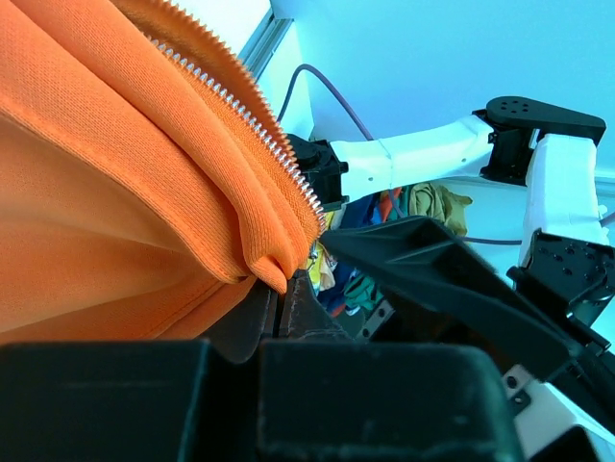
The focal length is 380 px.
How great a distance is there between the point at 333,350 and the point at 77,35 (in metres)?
0.11

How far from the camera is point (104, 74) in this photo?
102mm

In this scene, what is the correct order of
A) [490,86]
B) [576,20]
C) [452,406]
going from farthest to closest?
[490,86]
[576,20]
[452,406]

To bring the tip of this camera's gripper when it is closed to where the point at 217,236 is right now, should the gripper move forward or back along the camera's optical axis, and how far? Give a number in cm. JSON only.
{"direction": "back", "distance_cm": 3.2}

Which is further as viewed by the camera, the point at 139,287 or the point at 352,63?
the point at 352,63

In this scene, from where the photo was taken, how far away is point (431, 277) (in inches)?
7.35

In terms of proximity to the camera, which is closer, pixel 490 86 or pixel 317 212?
pixel 317 212

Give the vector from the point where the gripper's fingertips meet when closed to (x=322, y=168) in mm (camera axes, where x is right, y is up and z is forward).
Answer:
(30, 91, 278)

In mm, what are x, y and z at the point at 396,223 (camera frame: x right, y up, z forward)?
(53, 6, 210)

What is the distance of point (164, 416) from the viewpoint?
32 millimetres

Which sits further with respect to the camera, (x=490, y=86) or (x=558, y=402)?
(x=490, y=86)

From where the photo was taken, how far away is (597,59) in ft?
1.76

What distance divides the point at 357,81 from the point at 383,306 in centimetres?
53.7

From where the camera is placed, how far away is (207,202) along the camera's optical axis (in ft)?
0.38

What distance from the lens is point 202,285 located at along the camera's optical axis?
0.14 meters

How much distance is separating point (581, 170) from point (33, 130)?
45.4 centimetres

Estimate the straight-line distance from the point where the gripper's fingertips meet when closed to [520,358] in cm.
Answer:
11.5

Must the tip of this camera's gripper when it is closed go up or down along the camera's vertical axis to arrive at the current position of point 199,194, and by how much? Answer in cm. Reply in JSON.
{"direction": "up", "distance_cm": 2.9}

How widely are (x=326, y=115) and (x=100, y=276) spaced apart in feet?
2.27

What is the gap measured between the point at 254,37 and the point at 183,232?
49.5cm

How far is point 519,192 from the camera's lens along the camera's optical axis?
78.3 cm

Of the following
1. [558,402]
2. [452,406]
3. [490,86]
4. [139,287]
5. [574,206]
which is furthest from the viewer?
[490,86]

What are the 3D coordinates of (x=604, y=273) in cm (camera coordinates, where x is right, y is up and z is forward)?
(22.3, -2.9, 27.3)

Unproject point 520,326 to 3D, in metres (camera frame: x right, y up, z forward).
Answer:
(0.100, -0.042, 0.169)

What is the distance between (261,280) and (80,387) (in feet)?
0.29

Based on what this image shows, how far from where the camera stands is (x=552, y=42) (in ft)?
1.76

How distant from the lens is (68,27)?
0.10m
